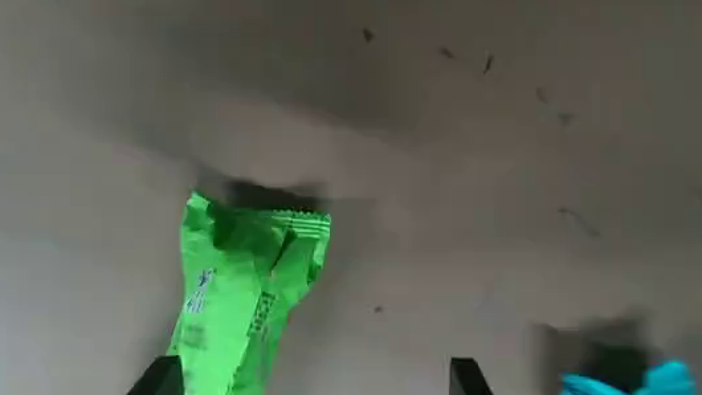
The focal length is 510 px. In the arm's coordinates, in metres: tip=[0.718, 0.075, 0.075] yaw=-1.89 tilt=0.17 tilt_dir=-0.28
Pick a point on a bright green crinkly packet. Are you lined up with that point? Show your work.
Bright green crinkly packet: at (240, 358)
Where the gripper would land: (329, 322)
Gap right in the picture ~ -0.029 m
Gap up in the picture ~ -0.004 m
Picture right, in the arm's axes = (cos(yaw), sin(yaw)) = (cos(-1.89), sin(-1.89)) = (-0.314, -0.949)
Picture up, in the arm's axes = (-sin(yaw), cos(yaw)) = (0.949, -0.314)
Move = gap right * picture right + gap up * picture up = -0.029 * (-0.314, -0.949) + (-0.004) * (0.949, -0.314) = (0.005, 0.029) m
Goal = tip + move = (0.718, 0.075) + (0.005, 0.029) = (0.723, 0.104) m
Length of the move = sqrt(0.005**2 + 0.029**2) = 0.029 m
Lined up (within 0.02 m)? 0.029 >= 0.02, so no
